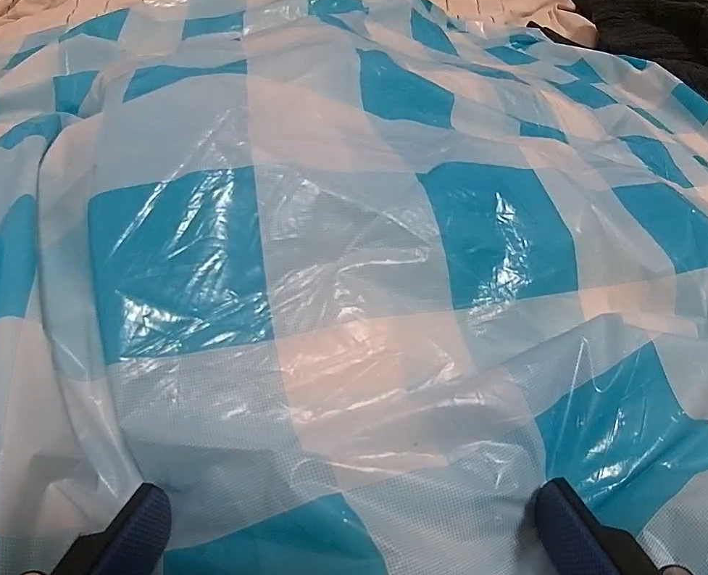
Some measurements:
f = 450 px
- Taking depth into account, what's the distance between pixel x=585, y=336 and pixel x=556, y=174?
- The real-world distance between pixel x=585, y=336 and pixel x=556, y=174 is approximately 83 mm.
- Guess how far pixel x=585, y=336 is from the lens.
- Pixel x=585, y=336 has a depth from the camera of 129 mm.
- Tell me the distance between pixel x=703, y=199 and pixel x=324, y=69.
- distance from pixel x=703, y=199 to pixel x=324, y=69 is roughly 287 mm
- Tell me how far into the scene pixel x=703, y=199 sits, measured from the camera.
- Relative to the camera, pixel x=703, y=199 sits at a depth of 259 mm.
